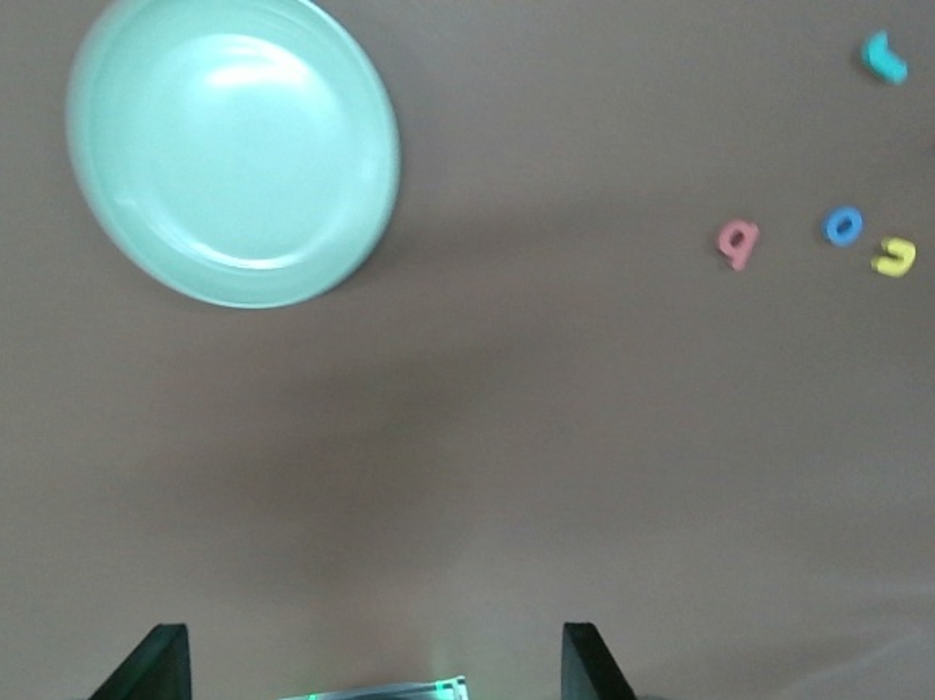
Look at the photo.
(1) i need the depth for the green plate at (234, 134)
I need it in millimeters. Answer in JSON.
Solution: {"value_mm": 409}
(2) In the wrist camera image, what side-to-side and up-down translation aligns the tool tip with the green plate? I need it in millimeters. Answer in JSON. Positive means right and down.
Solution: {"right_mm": -110, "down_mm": -212}
